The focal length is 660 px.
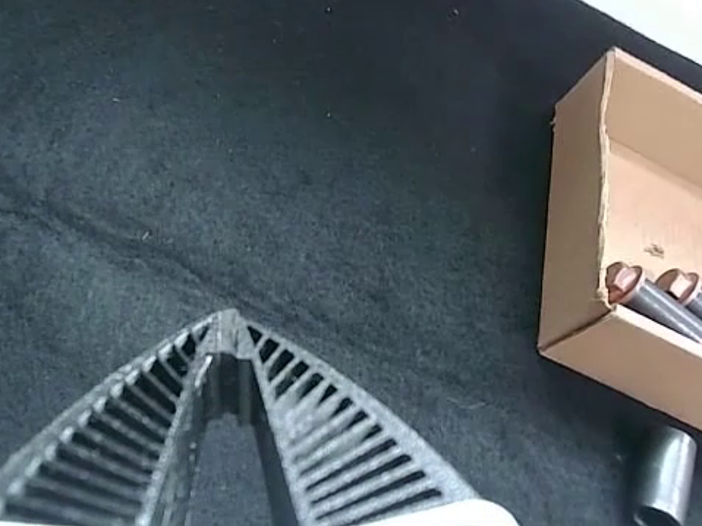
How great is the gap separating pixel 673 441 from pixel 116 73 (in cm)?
24.4

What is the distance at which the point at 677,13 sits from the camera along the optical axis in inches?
15.95

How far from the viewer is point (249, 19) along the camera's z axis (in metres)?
0.282

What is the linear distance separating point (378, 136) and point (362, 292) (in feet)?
0.256

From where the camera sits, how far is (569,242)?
0.279 meters

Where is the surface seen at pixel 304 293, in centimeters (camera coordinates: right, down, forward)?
(-1.6, 1.0, 22.2)

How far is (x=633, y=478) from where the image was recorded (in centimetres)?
25.0

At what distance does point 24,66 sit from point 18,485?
7.07 inches

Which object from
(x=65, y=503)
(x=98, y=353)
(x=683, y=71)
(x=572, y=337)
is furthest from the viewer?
(x=683, y=71)

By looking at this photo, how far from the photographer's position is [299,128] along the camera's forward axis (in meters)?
0.261

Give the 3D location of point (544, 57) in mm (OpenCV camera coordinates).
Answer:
(105, -112, 368)

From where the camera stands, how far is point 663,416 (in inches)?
10.76

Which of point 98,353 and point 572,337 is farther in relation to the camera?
point 572,337

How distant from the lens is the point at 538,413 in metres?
0.244

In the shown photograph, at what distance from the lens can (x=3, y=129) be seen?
202mm

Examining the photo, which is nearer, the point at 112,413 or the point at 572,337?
the point at 112,413

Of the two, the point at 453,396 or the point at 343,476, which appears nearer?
the point at 343,476

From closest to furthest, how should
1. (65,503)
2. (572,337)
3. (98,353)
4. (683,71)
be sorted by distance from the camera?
1. (65,503)
2. (98,353)
3. (572,337)
4. (683,71)

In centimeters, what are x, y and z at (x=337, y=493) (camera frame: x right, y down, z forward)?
(-0.2, 3.1, 9.1)

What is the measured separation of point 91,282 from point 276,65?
129 mm

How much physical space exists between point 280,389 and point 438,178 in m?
0.189

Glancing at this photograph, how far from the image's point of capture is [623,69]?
30.7 centimetres

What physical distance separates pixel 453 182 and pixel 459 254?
3.7cm
